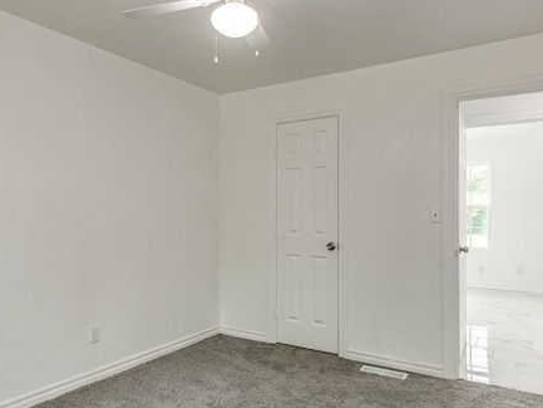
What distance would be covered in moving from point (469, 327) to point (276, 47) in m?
3.62

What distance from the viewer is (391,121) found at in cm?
346

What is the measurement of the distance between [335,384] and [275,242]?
1.38m

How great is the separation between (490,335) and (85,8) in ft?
14.9

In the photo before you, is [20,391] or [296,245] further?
[296,245]

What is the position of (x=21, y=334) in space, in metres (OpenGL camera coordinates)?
(-1.53, -0.80, -2.55)

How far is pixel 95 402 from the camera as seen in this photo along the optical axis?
8.76 ft

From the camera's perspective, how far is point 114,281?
3.17m

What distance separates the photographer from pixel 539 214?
22.2ft

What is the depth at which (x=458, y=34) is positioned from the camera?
114 inches

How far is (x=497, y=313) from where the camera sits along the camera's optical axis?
17.9 ft

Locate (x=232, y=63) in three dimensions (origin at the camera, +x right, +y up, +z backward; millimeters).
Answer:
(-312, 1109, -3368)

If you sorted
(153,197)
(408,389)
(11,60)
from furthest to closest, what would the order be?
(153,197) > (408,389) > (11,60)

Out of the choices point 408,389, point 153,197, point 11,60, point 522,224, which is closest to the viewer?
point 11,60

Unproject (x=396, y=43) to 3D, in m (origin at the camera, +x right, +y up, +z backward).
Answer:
(0.86, 1.12, -3.03)

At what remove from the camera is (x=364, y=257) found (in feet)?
11.7

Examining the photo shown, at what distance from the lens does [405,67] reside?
339cm

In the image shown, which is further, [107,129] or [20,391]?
[107,129]

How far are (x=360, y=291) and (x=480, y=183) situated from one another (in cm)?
477

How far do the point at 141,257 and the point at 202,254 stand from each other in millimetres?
769

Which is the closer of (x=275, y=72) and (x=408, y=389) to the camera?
(x=408, y=389)

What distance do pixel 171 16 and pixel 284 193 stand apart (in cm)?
191

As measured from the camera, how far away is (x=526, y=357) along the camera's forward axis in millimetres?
3802
